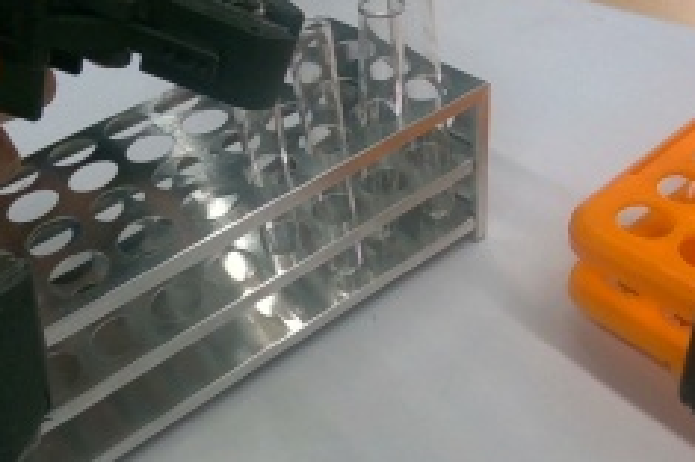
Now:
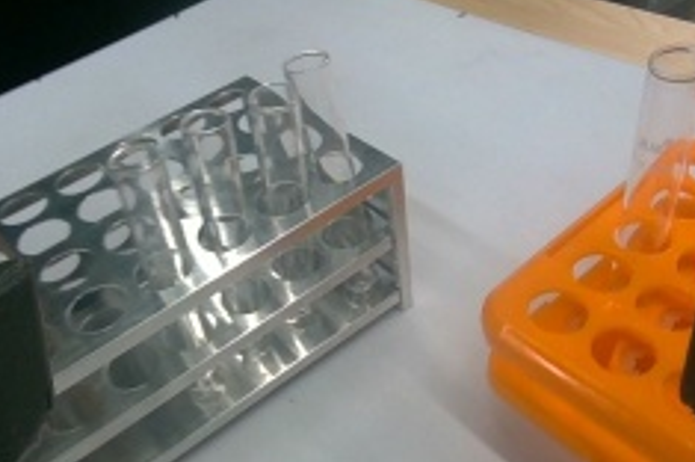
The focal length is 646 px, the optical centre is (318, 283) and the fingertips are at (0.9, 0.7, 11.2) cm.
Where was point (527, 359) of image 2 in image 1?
[616, 263]
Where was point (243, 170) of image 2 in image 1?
[339, 90]
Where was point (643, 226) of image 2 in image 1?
out of view
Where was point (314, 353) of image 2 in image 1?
[392, 274]
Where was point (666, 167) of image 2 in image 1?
out of view
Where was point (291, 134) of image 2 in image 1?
[382, 62]
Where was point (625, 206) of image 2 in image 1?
out of view
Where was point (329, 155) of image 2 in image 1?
[416, 79]
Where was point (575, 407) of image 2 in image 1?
[659, 309]
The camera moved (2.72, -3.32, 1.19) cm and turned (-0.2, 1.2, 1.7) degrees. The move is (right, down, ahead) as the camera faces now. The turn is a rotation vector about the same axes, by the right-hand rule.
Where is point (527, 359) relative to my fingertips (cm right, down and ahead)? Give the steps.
Match in image 1: (616, 263)
Lens distortion: small
Without the rotation = (616, 263) rotated by (0.2, -1.2, -1.7) degrees = (599, 252)
Shift in y = 252 - 359 = -107 px
Pixels from centre = 252 - 283 = -31 px
Depth = (focal length * move down - pixels from centre * move ahead) / shift = (646 * (-3.32) - (-31) * 1.19) / (-107) = (-2144.72 - (-36.89)) / (-107) = -2107.83 / (-107) = 19.7 cm
Right of the camera = (x - centre x) * depth / focal length = (527 - 318) * 19.7 / 646 = 6.4 cm
Down from the camera = (y - centre y) * depth / focal length = (359 - 283) * 19.7 / 646 = 2.3 cm
From the fingertips = (right, down, depth) - fingertips = (6.4, 2.3, 19.7) - (0.9, 0.7, 11.2) = (5.5, 1.6, 8.5) cm
Between the fingers? no
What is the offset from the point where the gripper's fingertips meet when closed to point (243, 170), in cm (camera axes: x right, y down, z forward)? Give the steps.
Match in image 1: (339, 90)
Lens distortion: small
Without the rotation = (339, 90) rotated by (0.2, -1.2, -1.7) degrees = (320, 87)
Shift in y = 87 - 170 = -83 px
Pixels from centre = 87 - 283 = -196 px
Depth = (focal length * move down - pixels from centre * move ahead) / shift = (646 * (-3.32) - (-196) * 1.19) / (-83) = (-2144.72 - (-233.24)) / (-83) = -1911.48 / (-83) = 23.0 cm
Right of the camera = (x - centre x) * depth / focal length = (243 - 318) * 23.0 / 646 = -2.7 cm
Down from the camera = (y - centre y) * depth / focal length = (170 - 283) * 23.0 / 646 = -4.0 cm
From the fingertips = (right, down, depth) - fingertips = (-2.7, -4.0, 23.0) - (0.9, 0.7, 11.2) = (-3.6, -4.7, 11.8) cm
Between the fingers? no
